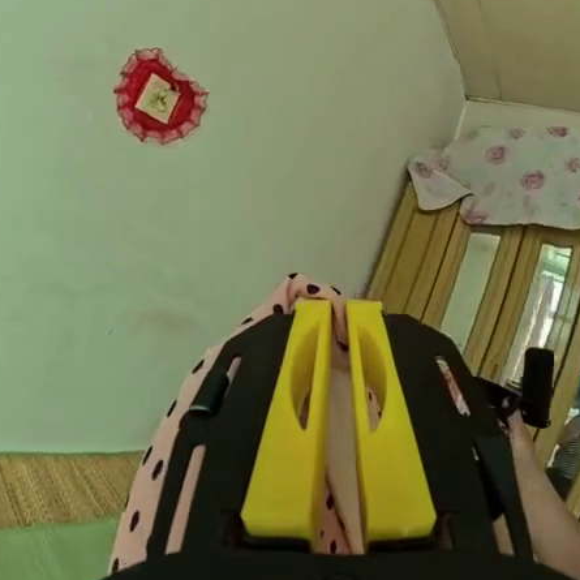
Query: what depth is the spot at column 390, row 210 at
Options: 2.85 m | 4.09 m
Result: 2.85 m
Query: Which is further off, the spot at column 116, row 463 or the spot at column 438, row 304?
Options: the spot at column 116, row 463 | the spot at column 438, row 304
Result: the spot at column 438, row 304
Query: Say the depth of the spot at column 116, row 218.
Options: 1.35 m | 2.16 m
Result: 1.35 m
